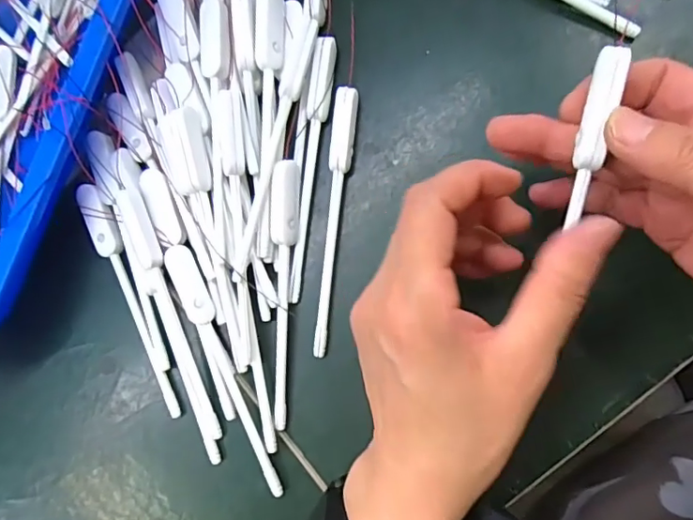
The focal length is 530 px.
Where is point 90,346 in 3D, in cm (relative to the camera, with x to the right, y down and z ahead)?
(-15.2, 5.1, 31.6)

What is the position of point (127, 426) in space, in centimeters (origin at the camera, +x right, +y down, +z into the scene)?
(-12.5, 9.5, 30.3)

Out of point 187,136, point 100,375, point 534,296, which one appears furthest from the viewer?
point 100,375

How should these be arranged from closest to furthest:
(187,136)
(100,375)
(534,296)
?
(534,296)
(187,136)
(100,375)

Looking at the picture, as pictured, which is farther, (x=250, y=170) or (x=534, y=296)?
(x=250, y=170)

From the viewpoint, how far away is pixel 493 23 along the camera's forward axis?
289mm

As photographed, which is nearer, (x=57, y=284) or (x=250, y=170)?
(x=250, y=170)

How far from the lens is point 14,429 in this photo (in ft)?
1.07

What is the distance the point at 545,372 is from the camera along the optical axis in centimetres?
19.0

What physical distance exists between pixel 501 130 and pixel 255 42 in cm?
14.5

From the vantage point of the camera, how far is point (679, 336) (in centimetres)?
26.1

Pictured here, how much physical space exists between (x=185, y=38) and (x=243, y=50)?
35 mm

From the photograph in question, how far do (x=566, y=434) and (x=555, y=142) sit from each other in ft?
0.49

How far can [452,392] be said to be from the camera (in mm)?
188

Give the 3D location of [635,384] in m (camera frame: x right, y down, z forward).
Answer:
(0.143, 0.062, 0.262)

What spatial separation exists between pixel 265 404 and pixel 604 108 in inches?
8.55

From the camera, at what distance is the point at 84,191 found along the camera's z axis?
1.033 feet

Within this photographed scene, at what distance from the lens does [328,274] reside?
29.3 centimetres

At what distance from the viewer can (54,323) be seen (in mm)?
325

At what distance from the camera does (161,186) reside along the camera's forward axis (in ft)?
0.99

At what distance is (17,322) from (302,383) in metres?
0.19

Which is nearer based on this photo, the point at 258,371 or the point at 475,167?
the point at 475,167

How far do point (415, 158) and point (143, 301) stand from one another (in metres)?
0.18
